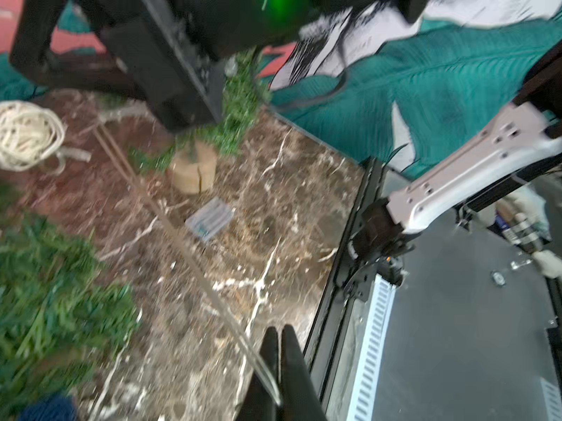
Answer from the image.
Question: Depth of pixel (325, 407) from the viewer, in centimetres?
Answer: 36.1

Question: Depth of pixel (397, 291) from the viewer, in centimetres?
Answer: 49.3

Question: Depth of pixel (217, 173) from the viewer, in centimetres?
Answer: 52.4

